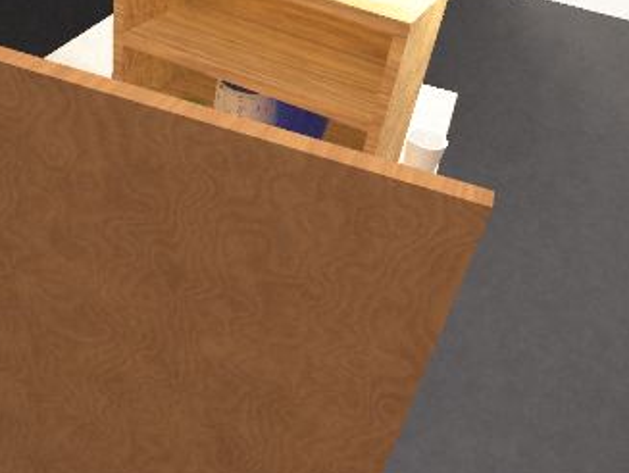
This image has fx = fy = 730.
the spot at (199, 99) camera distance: 1185 millimeters
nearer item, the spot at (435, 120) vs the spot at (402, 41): the spot at (402, 41)
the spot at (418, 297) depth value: 499 millimeters
